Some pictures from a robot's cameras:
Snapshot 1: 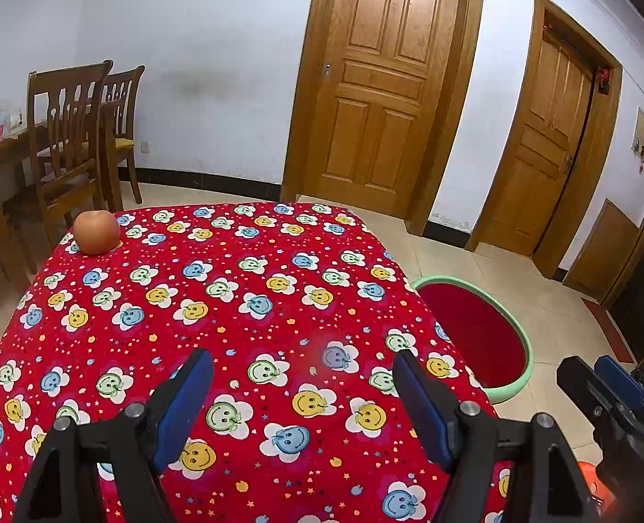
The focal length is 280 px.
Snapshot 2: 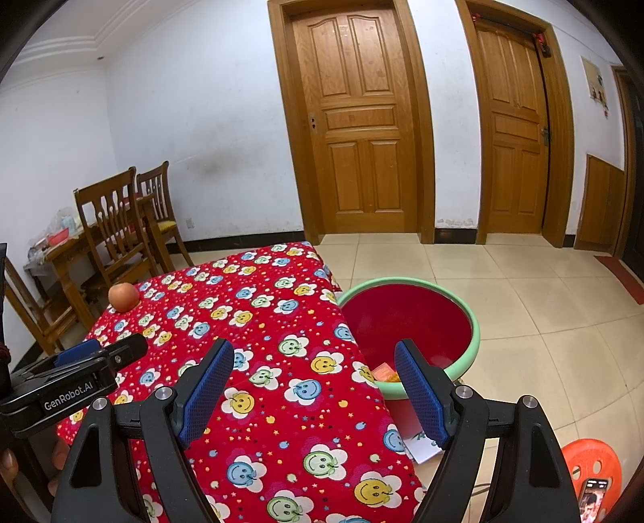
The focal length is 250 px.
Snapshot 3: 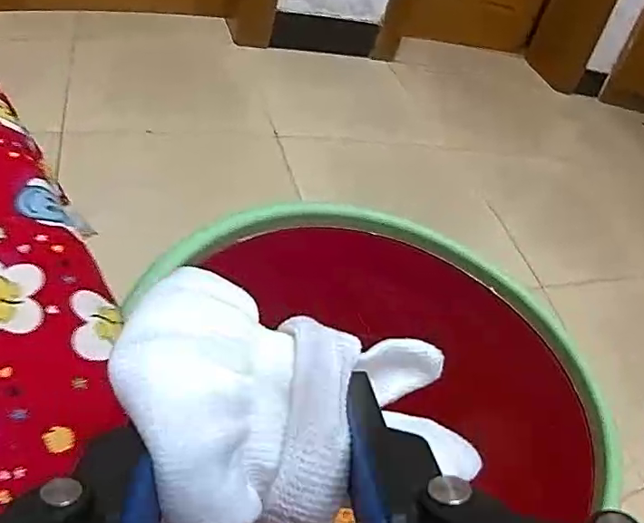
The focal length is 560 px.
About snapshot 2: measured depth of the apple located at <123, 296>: 0.4 meters.
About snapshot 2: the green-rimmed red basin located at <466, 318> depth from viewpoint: 0.3 meters.
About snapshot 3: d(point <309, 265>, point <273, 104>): 1.2 meters.
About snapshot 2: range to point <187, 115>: 1.5 meters.
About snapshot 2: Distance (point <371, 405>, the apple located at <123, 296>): 0.5 meters.
